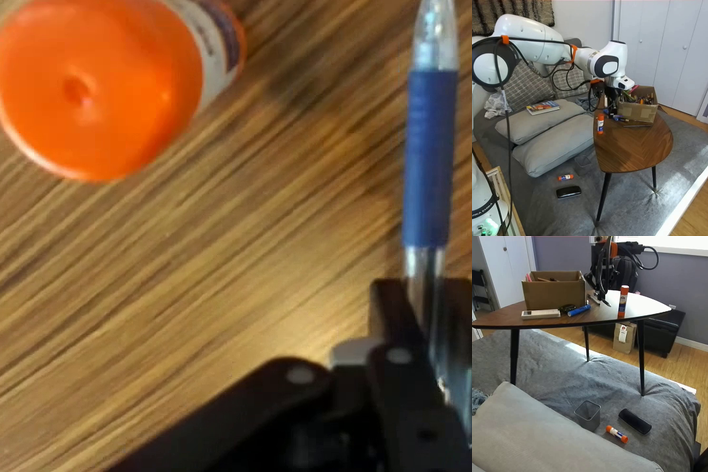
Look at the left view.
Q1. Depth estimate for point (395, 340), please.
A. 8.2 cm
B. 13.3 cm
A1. B. 13.3 cm

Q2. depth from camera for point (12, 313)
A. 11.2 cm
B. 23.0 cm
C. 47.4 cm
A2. B. 23.0 cm

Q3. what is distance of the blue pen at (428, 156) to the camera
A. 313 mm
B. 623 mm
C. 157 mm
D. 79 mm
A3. C. 157 mm

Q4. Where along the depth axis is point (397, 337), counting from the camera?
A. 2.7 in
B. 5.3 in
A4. B. 5.3 in

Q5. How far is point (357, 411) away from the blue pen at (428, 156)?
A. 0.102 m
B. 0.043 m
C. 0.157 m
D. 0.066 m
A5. D. 0.066 m

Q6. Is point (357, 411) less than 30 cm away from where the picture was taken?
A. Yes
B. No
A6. A. Yes

